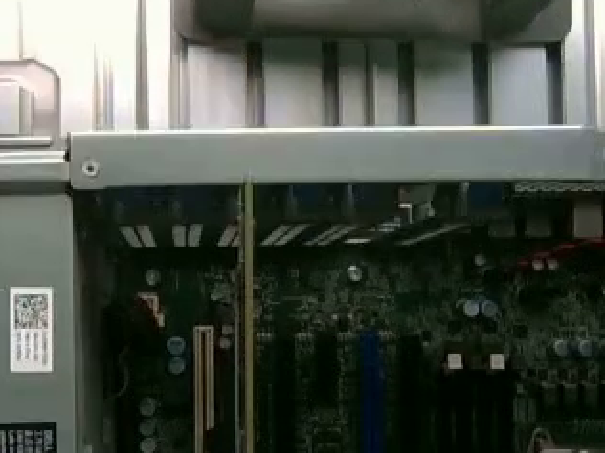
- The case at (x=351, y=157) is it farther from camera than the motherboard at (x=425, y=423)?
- no
